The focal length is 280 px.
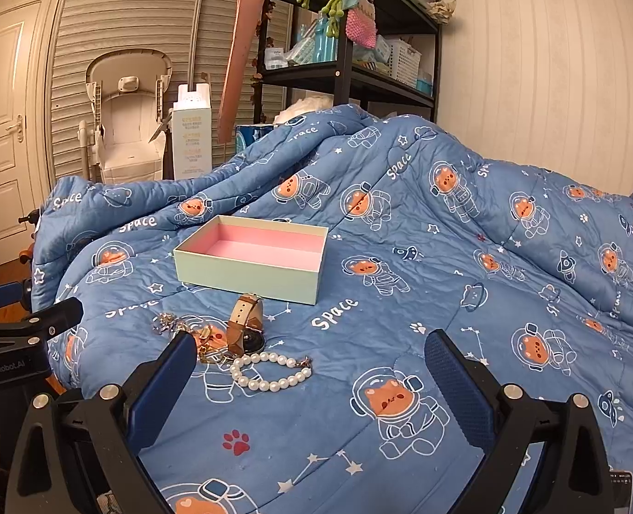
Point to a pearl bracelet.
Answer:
(269, 372)

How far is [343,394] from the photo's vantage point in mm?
239

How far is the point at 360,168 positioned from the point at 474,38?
126.2 cm

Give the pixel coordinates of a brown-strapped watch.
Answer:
[244,321]

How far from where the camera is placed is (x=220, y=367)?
0.25 m

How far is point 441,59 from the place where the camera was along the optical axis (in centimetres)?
114.3

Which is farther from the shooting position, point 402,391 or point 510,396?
point 402,391

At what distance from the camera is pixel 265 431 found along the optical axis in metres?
0.19

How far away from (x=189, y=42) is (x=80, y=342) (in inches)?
68.09

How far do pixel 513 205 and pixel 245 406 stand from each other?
59.5 centimetres

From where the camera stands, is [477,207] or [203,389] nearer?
[203,389]

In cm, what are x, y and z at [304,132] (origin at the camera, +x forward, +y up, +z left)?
(61.1, 28.9, 2.7)

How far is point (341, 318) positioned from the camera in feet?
1.11

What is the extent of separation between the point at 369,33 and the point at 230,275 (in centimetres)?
87.5

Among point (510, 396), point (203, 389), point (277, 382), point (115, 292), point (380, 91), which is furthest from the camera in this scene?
point (380, 91)

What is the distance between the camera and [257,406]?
21.2cm

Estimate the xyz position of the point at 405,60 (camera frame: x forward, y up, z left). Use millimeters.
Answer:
(999, 873, -404)

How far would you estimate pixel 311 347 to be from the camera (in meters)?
0.29

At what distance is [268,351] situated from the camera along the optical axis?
27.7 centimetres
